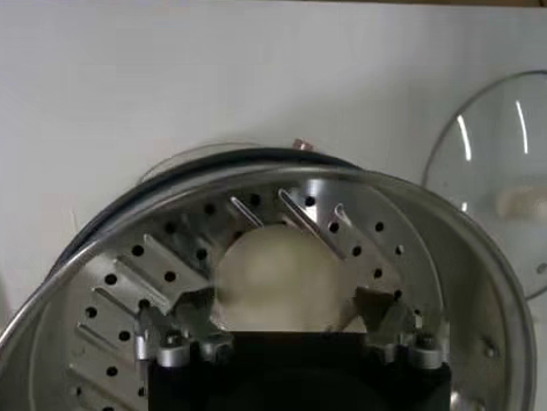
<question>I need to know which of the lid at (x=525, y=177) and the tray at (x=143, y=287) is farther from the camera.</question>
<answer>lid</answer>
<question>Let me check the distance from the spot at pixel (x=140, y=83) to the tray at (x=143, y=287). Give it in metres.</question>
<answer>0.196</answer>
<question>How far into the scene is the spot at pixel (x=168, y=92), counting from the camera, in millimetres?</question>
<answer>340</answer>
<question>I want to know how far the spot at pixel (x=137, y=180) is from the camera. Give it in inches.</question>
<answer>13.7</answer>
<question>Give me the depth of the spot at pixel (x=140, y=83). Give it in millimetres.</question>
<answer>333</answer>
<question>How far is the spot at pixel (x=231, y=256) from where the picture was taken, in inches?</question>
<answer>9.7</answer>
